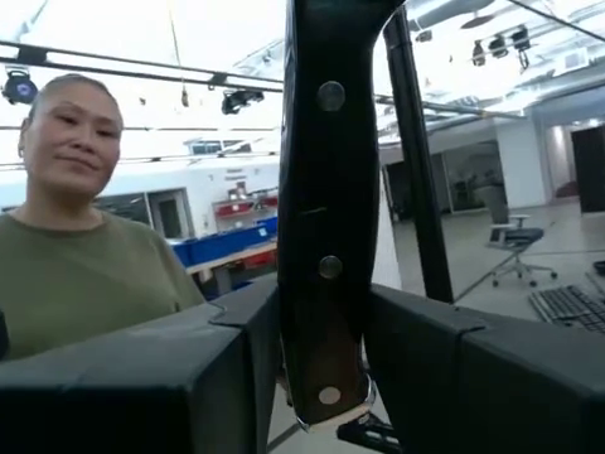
| the spot at (440, 353) depth | 63 millimeters. |
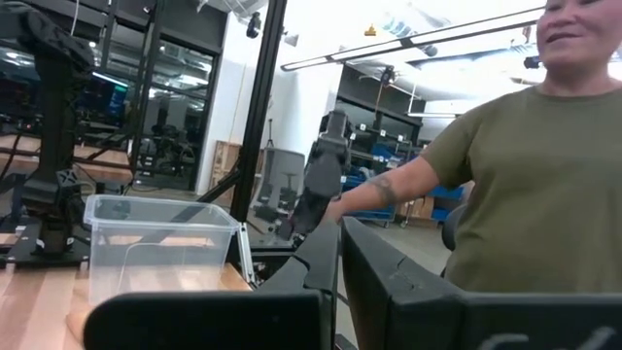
| the spot at (109, 116) depth | 3248 millimeters. |
